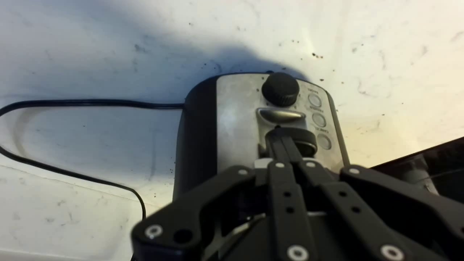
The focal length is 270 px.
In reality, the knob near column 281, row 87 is 0.027 m wide.
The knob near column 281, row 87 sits 0.200 m from the camera.
